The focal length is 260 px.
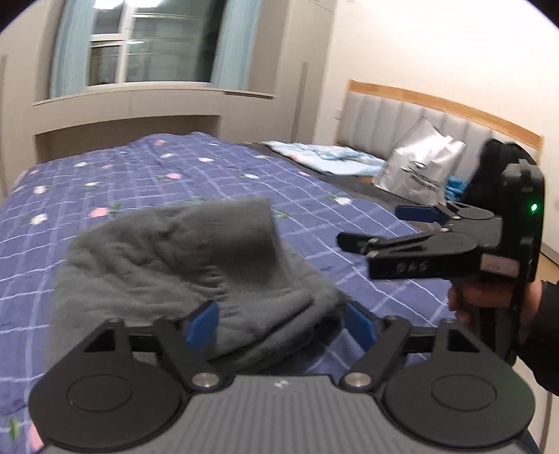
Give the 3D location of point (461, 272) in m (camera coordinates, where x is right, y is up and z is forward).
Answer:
(0.130, -0.022, 0.155)

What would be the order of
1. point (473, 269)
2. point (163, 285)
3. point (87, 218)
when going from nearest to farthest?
1. point (473, 269)
2. point (163, 285)
3. point (87, 218)

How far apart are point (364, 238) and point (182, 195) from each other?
490 mm

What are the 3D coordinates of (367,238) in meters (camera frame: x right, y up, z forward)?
(0.077, 0.003, 0.226)

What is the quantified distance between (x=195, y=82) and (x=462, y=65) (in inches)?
91.17

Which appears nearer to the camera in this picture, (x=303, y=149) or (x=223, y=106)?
(x=303, y=149)

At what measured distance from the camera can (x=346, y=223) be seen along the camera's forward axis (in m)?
0.56

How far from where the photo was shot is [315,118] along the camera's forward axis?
91.43 inches

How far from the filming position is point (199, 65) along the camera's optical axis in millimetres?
2066

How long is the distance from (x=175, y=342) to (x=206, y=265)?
132mm

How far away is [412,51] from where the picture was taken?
1375 mm

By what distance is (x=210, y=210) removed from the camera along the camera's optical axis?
0.21 meters

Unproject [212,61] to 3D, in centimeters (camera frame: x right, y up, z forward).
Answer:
(-69.7, 179.6, 205.5)

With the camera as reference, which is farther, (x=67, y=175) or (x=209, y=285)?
(x=67, y=175)

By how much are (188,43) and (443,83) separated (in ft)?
7.50

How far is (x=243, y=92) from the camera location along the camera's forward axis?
69.93 inches

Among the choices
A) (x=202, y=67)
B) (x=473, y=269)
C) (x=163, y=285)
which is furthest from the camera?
(x=202, y=67)

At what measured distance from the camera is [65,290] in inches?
6.36

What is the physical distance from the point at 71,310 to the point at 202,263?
0.12 metres

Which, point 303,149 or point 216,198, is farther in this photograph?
point 303,149

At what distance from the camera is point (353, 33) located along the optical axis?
169.6 cm

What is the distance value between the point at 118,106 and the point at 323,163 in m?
1.33

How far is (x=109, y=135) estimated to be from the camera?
1.41 metres
